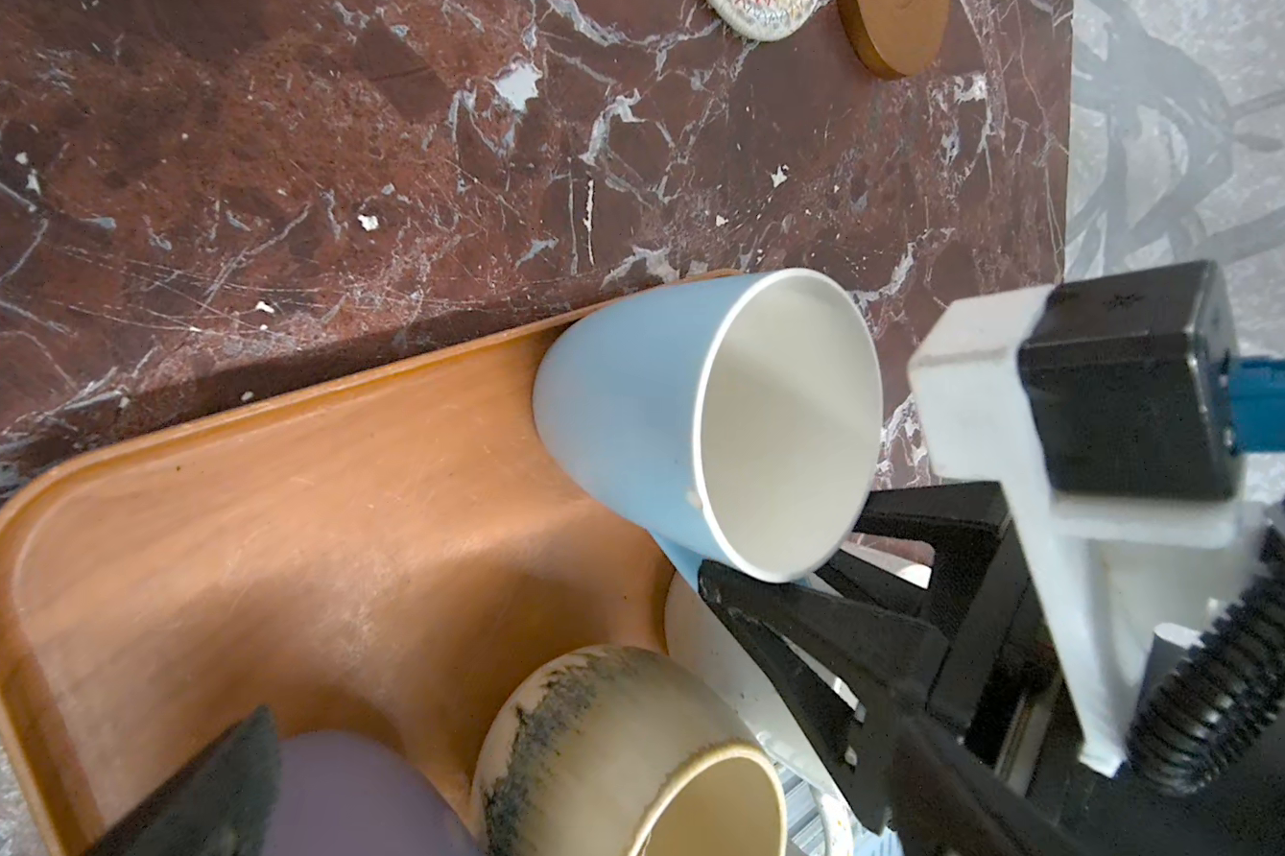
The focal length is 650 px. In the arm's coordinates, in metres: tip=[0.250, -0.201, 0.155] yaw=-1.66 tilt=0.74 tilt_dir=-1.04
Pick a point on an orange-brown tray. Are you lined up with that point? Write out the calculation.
Orange-brown tray: pixel (338, 554)
Where the gripper would land, going straight down: (307, 532)
Offset right in the picture ≈ 0.010 m
Offset up in the picture ≈ -0.008 m
Picture right, in the arm's axes = (cos(yaw), sin(yaw)) = (cos(-1.66), sin(-1.66)) = (-0.089, -0.996)
Picture up, in the arm's axes = (-sin(yaw), cos(yaw)) = (0.996, -0.089)
Move = offset right × picture right + offset up × picture up = 0.010 × (-0.089, -0.996) + (-0.008) × (0.996, -0.089) = (-0.009, -0.009) m
New position = tip + move = (0.250, -0.201) + (-0.009, -0.009) = (0.241, -0.210) m
Distance to move = √((-0.009)² + (-0.009)²) = 0.013 m
Lined up (within 0.02 m)? 0.013 < 0.02, so yes
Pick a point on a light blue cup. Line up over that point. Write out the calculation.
Light blue cup: pixel (683, 362)
Where the gripper would land, going straight down: (307, 532)
Offset right in the picture ≈ 0.072 m
Offset up in the picture ≈ 0.052 m
Picture right, in the arm's axes = (cos(yaw), sin(yaw)) = (cos(-1.66), sin(-1.66)) = (-0.089, -0.996)
Picture up, in the arm's axes = (-sin(yaw), cos(yaw)) = (0.996, -0.089)
Move = offset right × picture right + offset up × picture up = 0.072 × (-0.089, -0.996) + 0.052 × (0.996, -0.089) = (0.045, -0.076) m
New position = tip + move = (0.250, -0.201) + (0.045, -0.076) = (0.295, -0.277) m
Distance to move = √(0.045² + (-0.076)²) = 0.088 m
Lined up before the move (within 0.02 m)? 0.088 ≥ 0.02, so no
